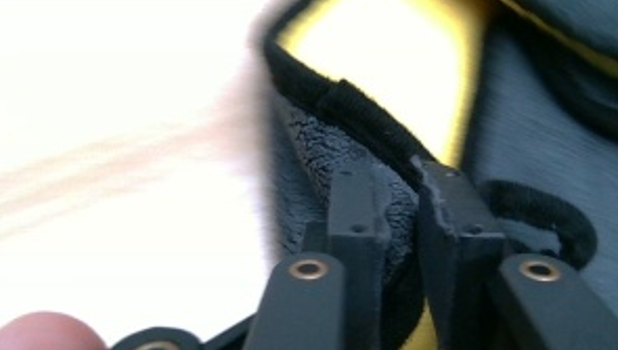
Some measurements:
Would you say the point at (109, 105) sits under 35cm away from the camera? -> yes
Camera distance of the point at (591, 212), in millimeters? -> 137mm
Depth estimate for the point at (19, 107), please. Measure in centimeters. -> 14.0cm
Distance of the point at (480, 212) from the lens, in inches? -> 3.2in
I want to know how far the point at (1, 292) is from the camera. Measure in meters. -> 0.113m
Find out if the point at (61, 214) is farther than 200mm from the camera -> no
